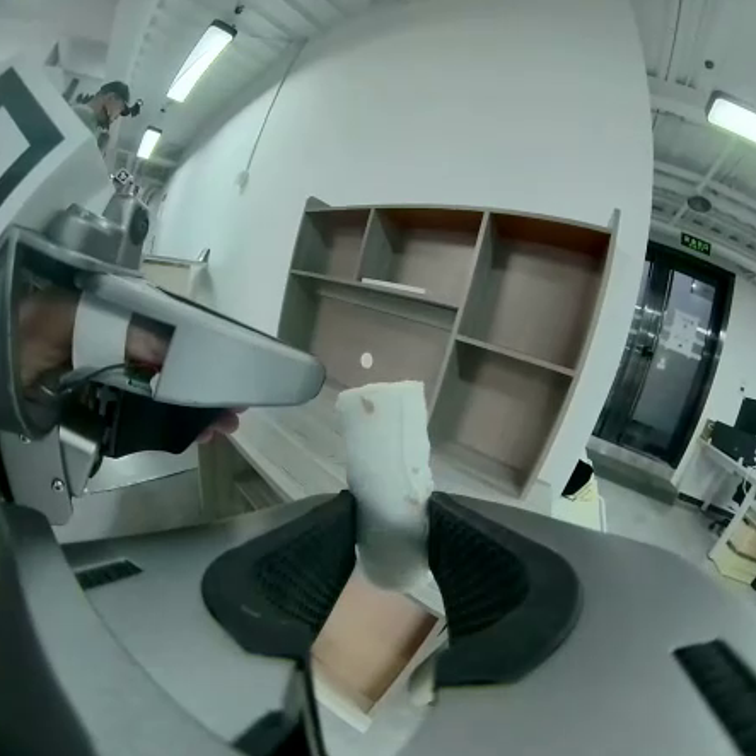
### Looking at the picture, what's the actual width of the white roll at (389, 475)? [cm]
Approximately 3.4 centimetres

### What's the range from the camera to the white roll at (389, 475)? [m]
Approximately 0.099 metres

